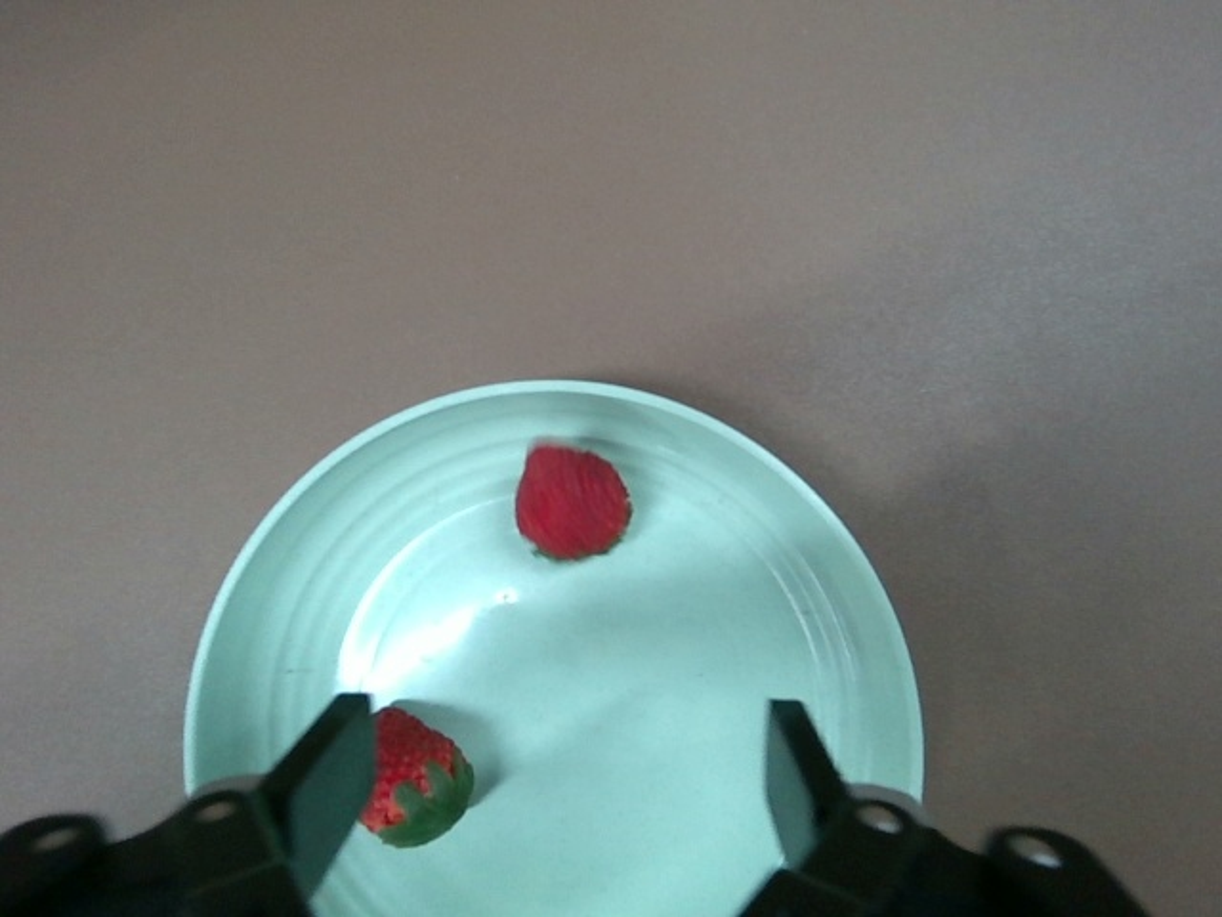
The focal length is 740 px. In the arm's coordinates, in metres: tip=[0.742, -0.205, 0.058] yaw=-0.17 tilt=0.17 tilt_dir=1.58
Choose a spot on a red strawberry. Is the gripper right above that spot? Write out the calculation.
Red strawberry: pixel (426, 778)
Spot straight below the gripper: (588, 691)
Gap right in the picture ≈ -0.042 m
Gap up in the picture ≈ -0.017 m
Picture right, in the arm's axes = (cos(yaw), sin(yaw)) = (cos(-0.17), sin(-0.17)) = (0.986, -0.169)
Picture up, in the arm's axes = (-sin(yaw), cos(yaw)) = (0.169, 0.986)
Move = gap right * picture right + gap up * picture up = -0.042 * (0.986, -0.169) + (-0.017) * (0.169, 0.986) = (-0.044, -0.010) m
Target = tip + move = (0.742, -0.205) + (-0.044, -0.010) = (0.698, -0.215) m
Length of the move = sqrt((-0.044)^2 + (-0.010)^2) = 0.045 m
Lined up (within 0.02 m)? 0.045 >= 0.02, so no
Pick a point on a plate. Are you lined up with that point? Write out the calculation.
Plate: pixel (600, 686)
Spot straight below the gripper: (588, 691)
Gap right in the picture ≈ 0.004 m
Gap up in the picture ≈ 0.001 m
Picture right, in the arm's axes = (cos(yaw), sin(yaw)) = (cos(-0.17), sin(-0.17)) = (0.986, -0.169)
Picture up, in the arm's axes = (-sin(yaw), cos(yaw)) = (0.169, 0.986)
Move = gap right * picture right + gap up * picture up = 0.004 * (0.986, -0.169) + 0.001 * (0.169, 0.986) = (0.004, 0.000) m
Target = tip + move = (0.742, -0.205) + (0.004, 0.000) = (0.746, -0.205) m
Length of the move = sqrt(0.004^2 + 0.000^2) = 0.004 m
Lined up (within 0.02 m)? 0.004 < 0.02, so yes
